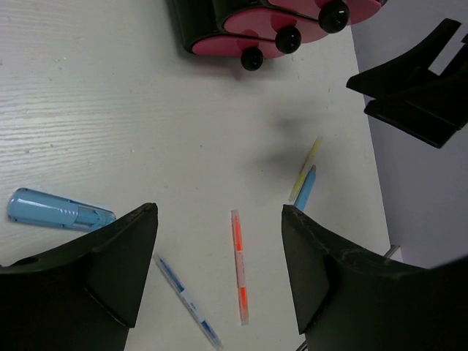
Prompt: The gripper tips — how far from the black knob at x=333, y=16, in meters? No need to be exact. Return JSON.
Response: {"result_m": 0.25}

